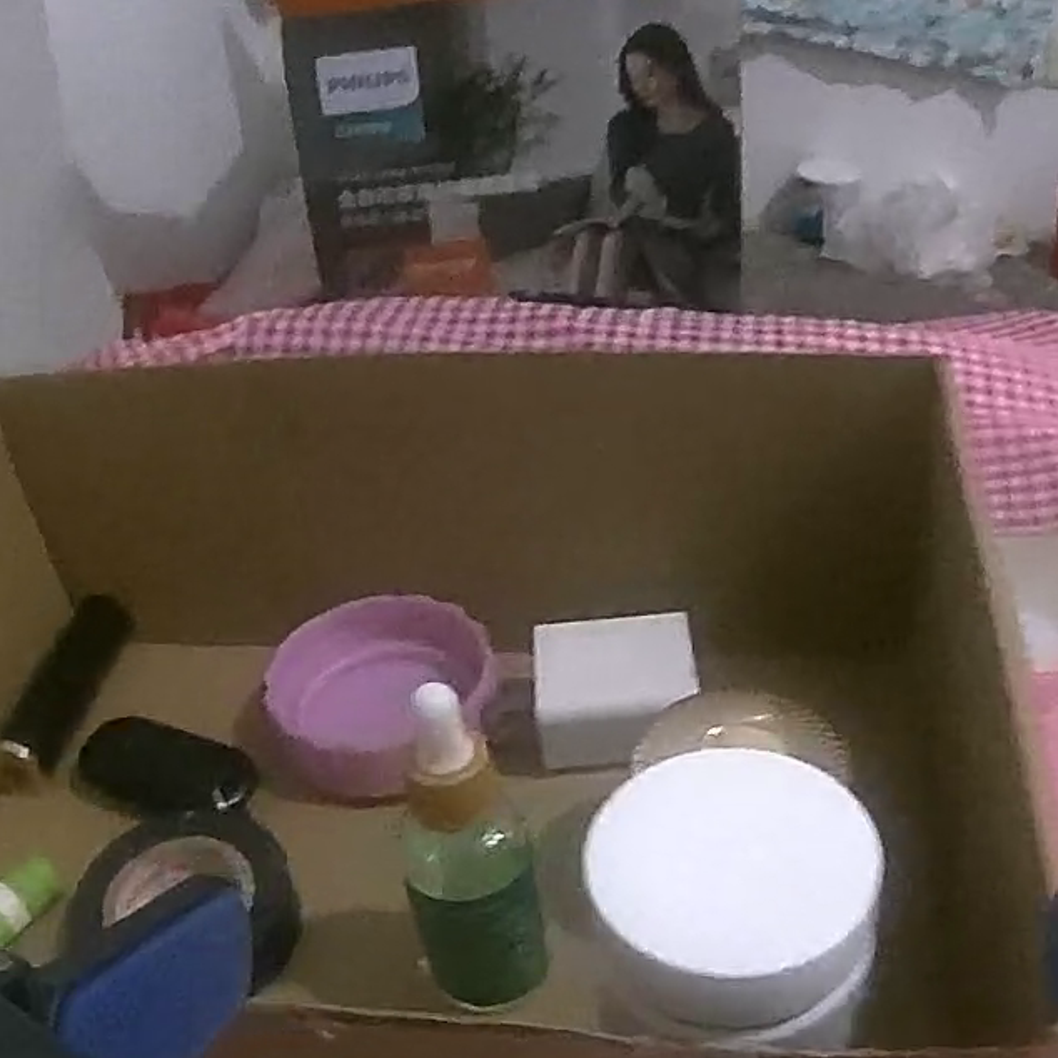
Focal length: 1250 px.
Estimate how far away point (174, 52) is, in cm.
146.9
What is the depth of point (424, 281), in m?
1.20
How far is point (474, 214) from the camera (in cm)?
116.4
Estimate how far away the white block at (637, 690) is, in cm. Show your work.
Physical span ≈ 4.7 cm
Opposite edges: (532, 700), (698, 685)
Apparent span = √((698 − 532)² + (700 − 685)²) = 167 px
Distance from the camera = focal length × physical span / apparent span = 1250 × 4.7 / 167 = 35.2 cm
